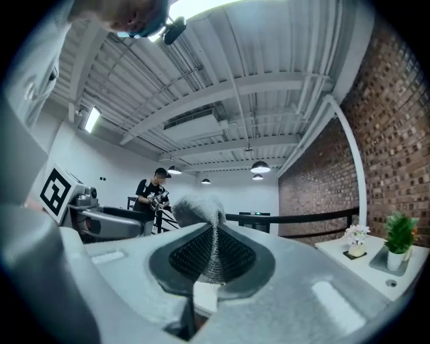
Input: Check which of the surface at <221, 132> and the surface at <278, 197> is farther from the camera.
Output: I think the surface at <278, 197>.
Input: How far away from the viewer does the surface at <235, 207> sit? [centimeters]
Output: Around 599 cm.
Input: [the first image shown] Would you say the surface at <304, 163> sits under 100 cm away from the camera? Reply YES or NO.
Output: NO
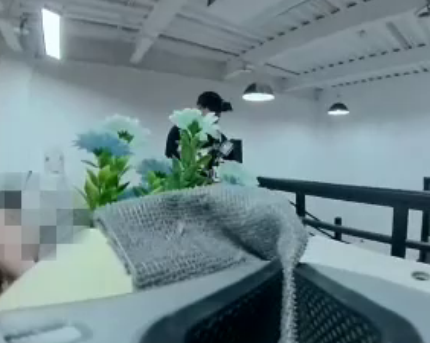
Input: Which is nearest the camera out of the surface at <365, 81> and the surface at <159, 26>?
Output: Looks like the surface at <159, 26>.
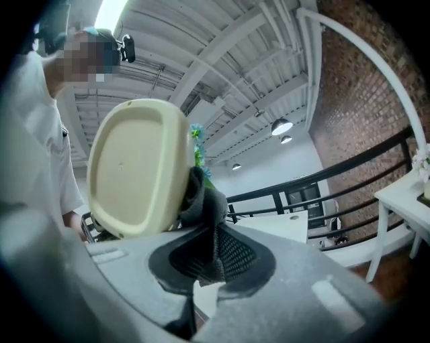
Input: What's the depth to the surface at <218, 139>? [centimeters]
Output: Estimated at 339 cm.
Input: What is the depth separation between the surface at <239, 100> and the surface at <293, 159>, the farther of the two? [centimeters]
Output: It's 234 cm farther away.
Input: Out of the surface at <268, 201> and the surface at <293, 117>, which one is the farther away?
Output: It's the surface at <268, 201>.
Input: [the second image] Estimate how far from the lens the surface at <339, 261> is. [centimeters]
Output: Around 73 cm.
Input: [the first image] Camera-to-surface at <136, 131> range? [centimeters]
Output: Maybe 230 cm.
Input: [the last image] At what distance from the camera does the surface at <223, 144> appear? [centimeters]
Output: Depth: 470 cm.
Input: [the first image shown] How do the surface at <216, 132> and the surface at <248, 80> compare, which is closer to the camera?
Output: It looks like the surface at <248, 80> is nearer.
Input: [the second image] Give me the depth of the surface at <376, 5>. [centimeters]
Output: The depth is 184 cm.
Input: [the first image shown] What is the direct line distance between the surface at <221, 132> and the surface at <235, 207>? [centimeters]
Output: Roughly 488 cm in a straight line.
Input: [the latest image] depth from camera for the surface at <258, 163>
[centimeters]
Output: About 573 cm from the camera.
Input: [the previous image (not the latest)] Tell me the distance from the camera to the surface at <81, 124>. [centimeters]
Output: 385 cm.
